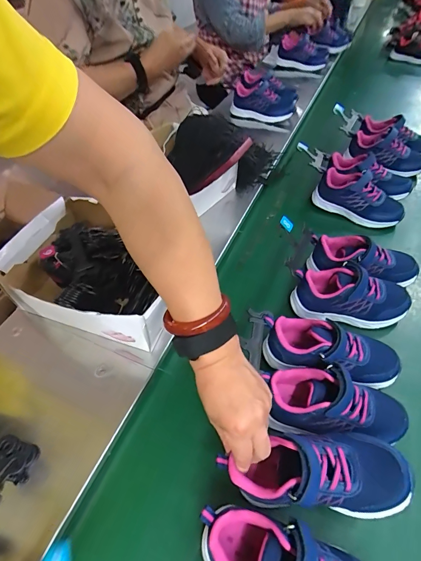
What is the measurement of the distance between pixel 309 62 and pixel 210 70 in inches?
13.24

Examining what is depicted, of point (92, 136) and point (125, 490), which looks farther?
point (125, 490)

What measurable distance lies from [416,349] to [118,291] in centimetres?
44.9

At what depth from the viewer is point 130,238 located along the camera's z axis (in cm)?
30.5

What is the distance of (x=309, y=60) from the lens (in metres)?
1.025

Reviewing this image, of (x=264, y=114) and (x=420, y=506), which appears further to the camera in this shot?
(x=264, y=114)

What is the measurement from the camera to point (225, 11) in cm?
114.6

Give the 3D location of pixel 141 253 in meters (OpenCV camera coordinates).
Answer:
(-0.064, -0.025, 0.311)

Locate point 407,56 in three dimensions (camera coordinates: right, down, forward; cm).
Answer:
(64.2, -73.0, 108.6)

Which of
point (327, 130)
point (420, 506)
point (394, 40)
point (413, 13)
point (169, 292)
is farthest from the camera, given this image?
point (413, 13)

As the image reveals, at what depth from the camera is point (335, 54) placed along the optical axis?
105.0 centimetres

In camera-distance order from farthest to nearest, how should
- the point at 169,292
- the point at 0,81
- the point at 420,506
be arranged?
the point at 420,506 → the point at 169,292 → the point at 0,81

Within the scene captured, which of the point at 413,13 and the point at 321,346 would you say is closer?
the point at 321,346

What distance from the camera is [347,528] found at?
1.241 feet

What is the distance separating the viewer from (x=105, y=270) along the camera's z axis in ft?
1.612

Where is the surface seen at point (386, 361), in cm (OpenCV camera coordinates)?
(22.4, 10.3, 42.3)

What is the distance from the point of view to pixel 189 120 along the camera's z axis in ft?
2.231

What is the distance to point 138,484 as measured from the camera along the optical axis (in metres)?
0.409

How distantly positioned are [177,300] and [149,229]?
73 mm

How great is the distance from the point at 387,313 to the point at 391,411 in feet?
0.499

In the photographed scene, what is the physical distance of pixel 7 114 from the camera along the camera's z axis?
0.204m

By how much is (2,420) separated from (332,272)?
0.497m

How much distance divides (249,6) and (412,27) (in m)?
0.555
